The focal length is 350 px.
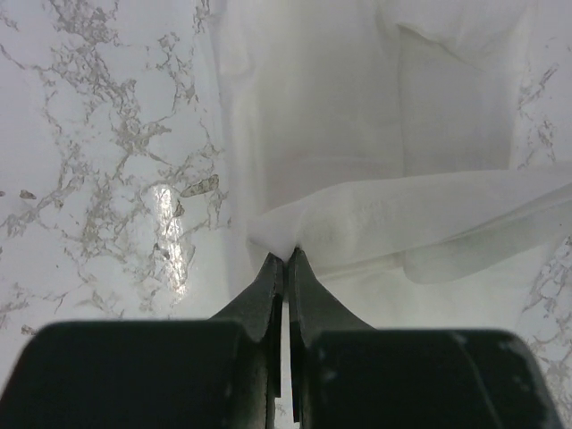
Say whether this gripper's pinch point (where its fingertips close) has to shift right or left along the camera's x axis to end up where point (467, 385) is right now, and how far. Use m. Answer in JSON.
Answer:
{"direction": "right", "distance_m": 0.017}

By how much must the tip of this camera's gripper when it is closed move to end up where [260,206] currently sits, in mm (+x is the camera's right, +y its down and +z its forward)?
(-18, -24, 78)

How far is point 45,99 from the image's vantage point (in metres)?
0.208

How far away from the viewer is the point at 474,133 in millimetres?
242

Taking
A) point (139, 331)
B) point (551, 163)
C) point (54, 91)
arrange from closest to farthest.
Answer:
1. point (139, 331)
2. point (54, 91)
3. point (551, 163)

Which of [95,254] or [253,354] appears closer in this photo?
[253,354]

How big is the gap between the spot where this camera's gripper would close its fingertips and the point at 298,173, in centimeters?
9.1

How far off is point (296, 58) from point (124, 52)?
0.103m

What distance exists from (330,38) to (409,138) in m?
0.082

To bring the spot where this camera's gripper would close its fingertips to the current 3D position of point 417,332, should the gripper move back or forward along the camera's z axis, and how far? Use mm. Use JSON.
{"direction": "back", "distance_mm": 115}

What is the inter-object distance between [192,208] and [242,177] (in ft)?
0.132

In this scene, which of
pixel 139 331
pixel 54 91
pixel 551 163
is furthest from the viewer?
pixel 551 163

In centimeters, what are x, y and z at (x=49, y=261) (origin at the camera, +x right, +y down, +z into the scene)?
(-15.5, 2.9, 22.3)

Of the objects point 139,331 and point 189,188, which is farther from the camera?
point 189,188

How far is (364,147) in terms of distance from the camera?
0.756 ft

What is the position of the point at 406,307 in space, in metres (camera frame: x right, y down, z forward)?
(0.083, 0.066, 0.251)

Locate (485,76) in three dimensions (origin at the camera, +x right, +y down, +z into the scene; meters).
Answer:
(0.133, -0.095, 0.237)

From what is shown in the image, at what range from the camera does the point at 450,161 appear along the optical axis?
0.796ft

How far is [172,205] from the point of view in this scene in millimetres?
227

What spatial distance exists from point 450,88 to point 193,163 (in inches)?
6.98

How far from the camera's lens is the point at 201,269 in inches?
9.31

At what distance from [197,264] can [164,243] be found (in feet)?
0.085

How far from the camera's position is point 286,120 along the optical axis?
219 millimetres

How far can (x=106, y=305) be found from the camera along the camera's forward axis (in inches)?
9.15

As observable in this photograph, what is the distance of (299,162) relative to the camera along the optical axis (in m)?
0.226

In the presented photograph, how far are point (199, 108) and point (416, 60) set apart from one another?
0.143m
